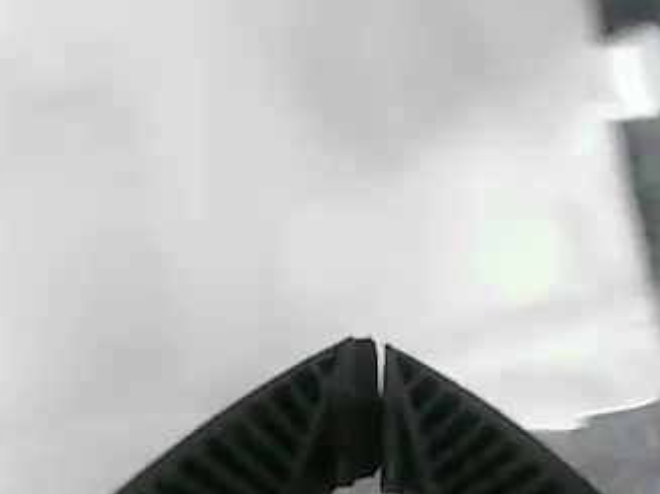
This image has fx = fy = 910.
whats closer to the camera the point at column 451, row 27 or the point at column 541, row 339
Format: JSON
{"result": "point at column 451, row 27"}

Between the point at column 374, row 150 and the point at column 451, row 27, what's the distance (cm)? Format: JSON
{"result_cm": 2.7}

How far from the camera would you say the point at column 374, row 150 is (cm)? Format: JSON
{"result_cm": 16.7}

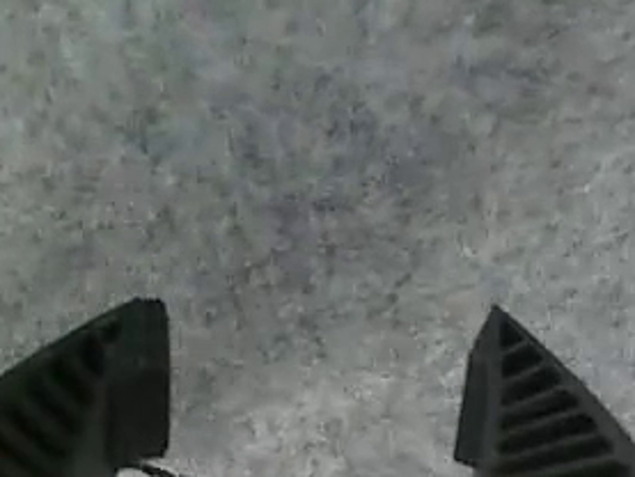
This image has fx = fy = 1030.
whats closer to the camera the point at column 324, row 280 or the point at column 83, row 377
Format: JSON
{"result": "point at column 83, row 377"}

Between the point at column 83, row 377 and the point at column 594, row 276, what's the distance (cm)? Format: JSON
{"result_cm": 13.5}

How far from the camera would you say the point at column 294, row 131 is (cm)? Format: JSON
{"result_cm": 20.1}

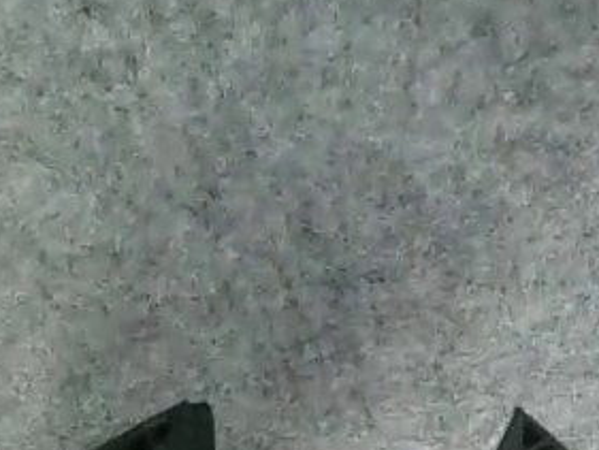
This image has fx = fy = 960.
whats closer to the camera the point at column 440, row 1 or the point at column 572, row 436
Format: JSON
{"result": "point at column 440, row 1"}

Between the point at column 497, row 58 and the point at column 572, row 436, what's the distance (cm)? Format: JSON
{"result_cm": 9.3}

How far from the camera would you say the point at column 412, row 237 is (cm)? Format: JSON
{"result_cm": 20.5}

